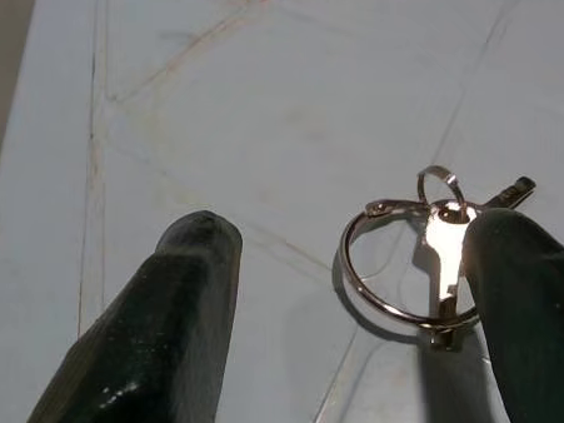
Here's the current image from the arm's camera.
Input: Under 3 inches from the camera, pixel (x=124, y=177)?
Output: No.
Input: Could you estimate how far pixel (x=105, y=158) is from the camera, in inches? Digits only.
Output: 6.0
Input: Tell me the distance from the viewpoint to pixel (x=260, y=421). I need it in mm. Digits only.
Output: 99
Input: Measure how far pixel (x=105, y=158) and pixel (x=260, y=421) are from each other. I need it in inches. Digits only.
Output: 3.6
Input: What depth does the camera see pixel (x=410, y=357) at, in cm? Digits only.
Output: 10.6
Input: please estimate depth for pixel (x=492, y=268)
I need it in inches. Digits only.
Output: 3.6
